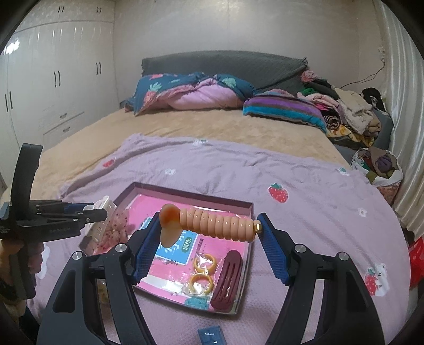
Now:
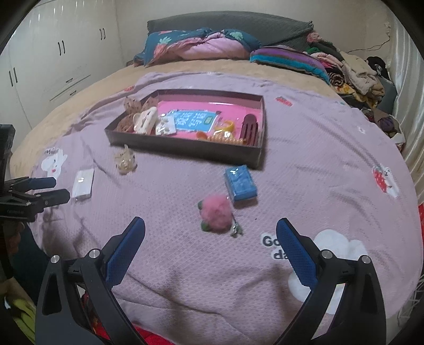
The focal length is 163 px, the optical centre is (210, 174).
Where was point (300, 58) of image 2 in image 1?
[296, 106]
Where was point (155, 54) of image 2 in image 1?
[145, 102]
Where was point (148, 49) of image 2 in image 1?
[138, 95]
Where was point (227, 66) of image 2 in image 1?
[218, 124]
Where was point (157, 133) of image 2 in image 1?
hidden
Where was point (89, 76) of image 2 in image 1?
[83, 113]
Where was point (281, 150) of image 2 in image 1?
[263, 289]
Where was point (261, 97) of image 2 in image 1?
[251, 204]
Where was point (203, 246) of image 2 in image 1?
out of view
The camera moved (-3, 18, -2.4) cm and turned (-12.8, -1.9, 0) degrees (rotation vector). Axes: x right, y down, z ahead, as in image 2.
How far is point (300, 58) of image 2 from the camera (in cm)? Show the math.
Match in image 1: (296, 106)
Lens distortion: too large to triangulate
Depth by eye ≈ 81.9 cm
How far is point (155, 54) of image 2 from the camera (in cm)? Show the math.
Match in image 1: (145, 102)
Lens distortion: too large to triangulate
Depth by eye ≈ 103.7 cm
